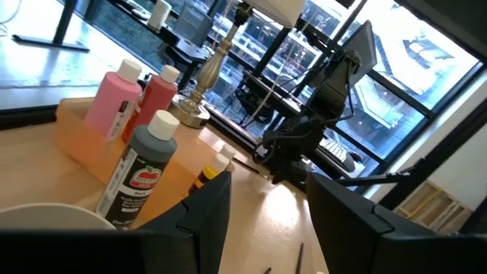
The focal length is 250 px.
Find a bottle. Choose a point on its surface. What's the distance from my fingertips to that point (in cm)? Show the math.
Where the fingertips would meet: pixel (268, 182), depth ≈ 11.0 cm
Bottle: pixel (149, 151), depth ≈ 25.7 cm
Ahead = object depth - fingertip depth = 25.7 - 11.0 = 14.7 cm
Right of the fingertips ≈ -11.1 cm
Down from the fingertips ≈ -0.7 cm
Total distance = sqrt(ahead^2 + right^2 + down^2) = sqrt(14.7^2 + (-11.1)^2 + (-0.7)^2) = 18.4 cm
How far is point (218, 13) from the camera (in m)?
3.33
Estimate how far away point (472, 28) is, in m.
2.60
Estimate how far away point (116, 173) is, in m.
0.27
